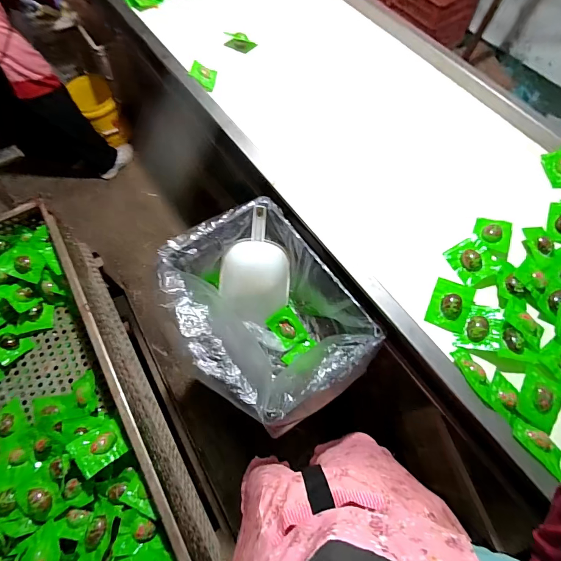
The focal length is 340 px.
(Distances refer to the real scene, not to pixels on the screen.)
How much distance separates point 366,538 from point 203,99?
1.009m

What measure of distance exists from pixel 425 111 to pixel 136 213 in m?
1.349

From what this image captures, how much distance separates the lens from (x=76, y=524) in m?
0.663

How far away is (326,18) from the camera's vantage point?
3.863 feet

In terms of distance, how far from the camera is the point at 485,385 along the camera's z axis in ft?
2.032

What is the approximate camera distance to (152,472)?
634mm

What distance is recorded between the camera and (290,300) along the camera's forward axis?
94.4 cm

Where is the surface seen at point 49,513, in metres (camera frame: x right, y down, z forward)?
(-0.447, 0.451, 0.663)

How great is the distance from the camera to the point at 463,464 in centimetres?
80.0

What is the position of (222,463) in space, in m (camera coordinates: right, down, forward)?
(-0.192, 0.610, 1.143)

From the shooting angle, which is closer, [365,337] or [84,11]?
[365,337]

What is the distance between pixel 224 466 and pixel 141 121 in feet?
5.335

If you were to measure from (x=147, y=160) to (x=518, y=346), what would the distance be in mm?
1790

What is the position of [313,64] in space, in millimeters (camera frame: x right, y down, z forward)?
(103, -681, 1082)

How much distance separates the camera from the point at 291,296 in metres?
0.944

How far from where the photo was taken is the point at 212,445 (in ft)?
3.817

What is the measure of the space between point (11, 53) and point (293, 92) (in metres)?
1.014

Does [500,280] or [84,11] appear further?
[84,11]

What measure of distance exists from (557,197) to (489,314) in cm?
38.2

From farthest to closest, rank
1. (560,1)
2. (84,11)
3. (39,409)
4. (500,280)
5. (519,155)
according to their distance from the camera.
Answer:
(84,11)
(560,1)
(519,155)
(39,409)
(500,280)

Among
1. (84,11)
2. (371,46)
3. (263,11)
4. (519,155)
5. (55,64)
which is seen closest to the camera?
(519,155)

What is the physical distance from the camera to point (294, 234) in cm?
81.2

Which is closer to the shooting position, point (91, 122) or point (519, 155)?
point (519, 155)
